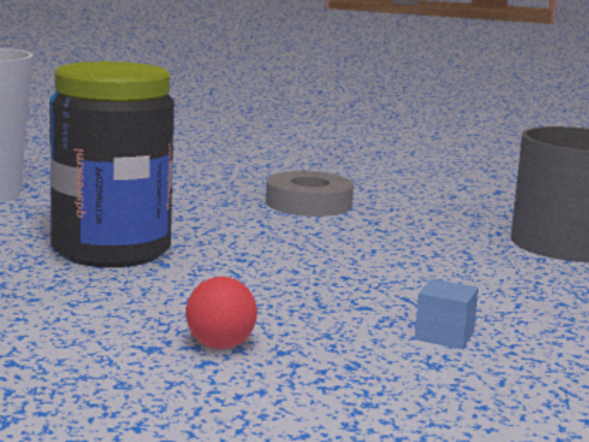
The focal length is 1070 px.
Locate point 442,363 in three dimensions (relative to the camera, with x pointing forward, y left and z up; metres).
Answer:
(0.594, -0.081, -0.078)

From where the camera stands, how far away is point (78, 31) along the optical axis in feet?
6.074

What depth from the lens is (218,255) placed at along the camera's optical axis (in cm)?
74.7

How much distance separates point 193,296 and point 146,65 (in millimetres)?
212

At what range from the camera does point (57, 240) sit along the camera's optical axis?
0.714 m

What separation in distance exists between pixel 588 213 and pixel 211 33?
1.258 metres

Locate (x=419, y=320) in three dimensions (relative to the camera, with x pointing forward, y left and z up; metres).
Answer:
(0.619, -0.072, -0.057)

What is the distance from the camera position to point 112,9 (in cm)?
222.7

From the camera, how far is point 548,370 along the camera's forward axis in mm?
593

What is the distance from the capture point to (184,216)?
2.732 feet

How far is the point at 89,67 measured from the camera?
28.01 inches

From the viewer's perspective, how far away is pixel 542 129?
0.827m

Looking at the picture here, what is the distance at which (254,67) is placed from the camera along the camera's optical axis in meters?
1.568

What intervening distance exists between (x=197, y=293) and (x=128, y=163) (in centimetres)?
14.0

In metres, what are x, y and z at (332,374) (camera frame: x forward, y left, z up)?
(0.572, -0.020, -0.082)
